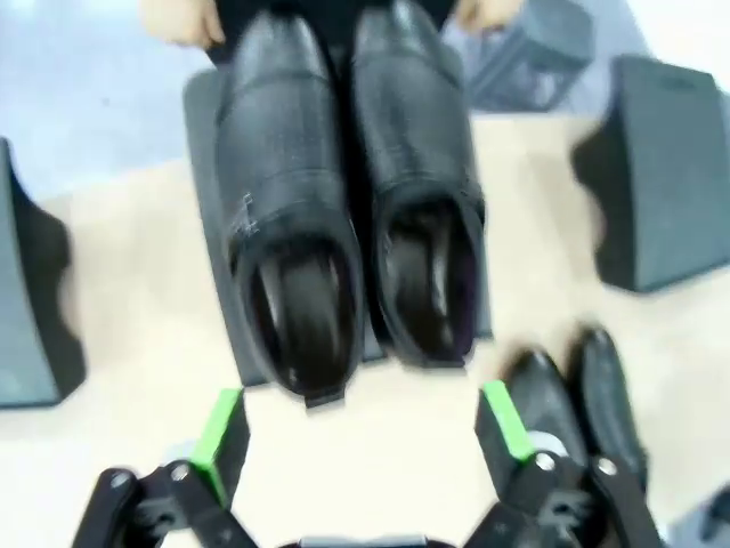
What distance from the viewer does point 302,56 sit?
0.744ft

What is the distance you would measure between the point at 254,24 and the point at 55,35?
61.82 inches

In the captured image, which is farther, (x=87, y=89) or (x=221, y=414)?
(x=87, y=89)

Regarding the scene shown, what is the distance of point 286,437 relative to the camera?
1.200ft

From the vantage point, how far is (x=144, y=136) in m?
1.092

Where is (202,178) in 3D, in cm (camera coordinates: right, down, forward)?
(-11.4, -7.1, 27.0)

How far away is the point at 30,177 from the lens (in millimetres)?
1006

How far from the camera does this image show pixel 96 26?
1073mm

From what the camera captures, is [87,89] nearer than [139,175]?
No

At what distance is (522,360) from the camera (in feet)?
1.207

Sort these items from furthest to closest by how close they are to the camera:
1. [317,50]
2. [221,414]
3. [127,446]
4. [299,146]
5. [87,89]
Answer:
[87,89] → [127,446] → [317,50] → [299,146] → [221,414]

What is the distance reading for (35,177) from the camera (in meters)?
1.011

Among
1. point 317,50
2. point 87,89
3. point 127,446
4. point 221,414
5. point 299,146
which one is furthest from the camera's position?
point 87,89

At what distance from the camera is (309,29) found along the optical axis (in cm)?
23.8

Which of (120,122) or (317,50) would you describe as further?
(120,122)

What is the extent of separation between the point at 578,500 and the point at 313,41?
0.271m

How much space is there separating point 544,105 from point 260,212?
1.260 m

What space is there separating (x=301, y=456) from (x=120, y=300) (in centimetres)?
23.1

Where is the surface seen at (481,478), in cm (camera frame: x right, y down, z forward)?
(12.2, 20.7, 38.6)

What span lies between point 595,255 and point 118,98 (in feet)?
4.486

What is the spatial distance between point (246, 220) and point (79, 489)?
38.3 cm

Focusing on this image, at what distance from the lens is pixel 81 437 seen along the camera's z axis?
1.107 feet

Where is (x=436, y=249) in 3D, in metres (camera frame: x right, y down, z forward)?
(0.035, -0.015, 0.202)
